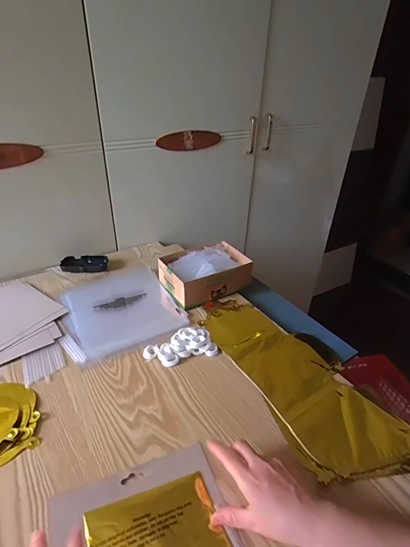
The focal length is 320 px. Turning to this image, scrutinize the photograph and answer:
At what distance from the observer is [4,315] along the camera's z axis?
2.130 feet

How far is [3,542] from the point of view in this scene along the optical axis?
35.1cm

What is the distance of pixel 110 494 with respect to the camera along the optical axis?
387 mm

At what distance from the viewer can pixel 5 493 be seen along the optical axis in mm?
391

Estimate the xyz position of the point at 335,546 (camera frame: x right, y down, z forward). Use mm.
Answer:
(129, 270, 318)

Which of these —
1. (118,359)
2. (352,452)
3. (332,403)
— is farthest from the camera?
(118,359)

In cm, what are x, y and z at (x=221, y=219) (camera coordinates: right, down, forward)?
(5.6, -18.0, 106.4)

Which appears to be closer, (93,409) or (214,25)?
(93,409)

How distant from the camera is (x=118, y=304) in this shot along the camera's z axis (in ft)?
2.31

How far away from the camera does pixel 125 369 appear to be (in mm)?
555

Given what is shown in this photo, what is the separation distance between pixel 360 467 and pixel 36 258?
2.616 feet

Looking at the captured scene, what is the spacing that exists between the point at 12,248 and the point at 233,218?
656 mm

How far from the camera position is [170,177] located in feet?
2.99

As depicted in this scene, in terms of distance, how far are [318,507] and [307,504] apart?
0.01 m

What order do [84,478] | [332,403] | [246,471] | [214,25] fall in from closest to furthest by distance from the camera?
[246,471] < [84,478] < [332,403] < [214,25]

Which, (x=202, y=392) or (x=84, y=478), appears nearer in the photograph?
(x=84, y=478)

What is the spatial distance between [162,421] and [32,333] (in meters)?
0.32

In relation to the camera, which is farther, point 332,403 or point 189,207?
point 189,207

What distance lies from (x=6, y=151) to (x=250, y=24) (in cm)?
70.5

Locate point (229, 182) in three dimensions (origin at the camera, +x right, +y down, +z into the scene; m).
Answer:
(0.077, -0.290, 1.021)

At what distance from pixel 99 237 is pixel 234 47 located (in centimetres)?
67.6

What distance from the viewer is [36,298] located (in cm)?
70.6

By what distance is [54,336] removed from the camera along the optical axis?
61.1 centimetres
